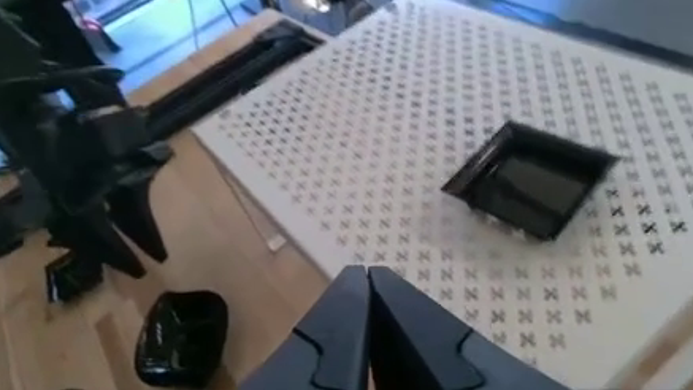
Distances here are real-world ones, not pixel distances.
Determine the distance from point (x=178, y=68) to point (x=306, y=178). Tell me briefly.
Looks like 21.9 inches.
Determine the distance from point (x=141, y=65) to point (x=421, y=198). Tell me briefly.
Looks like 115.8 inches.
Determine the distance from point (x=265, y=165) to point (x=27, y=384). Tell me briefly.
Looks like 13.1 inches.
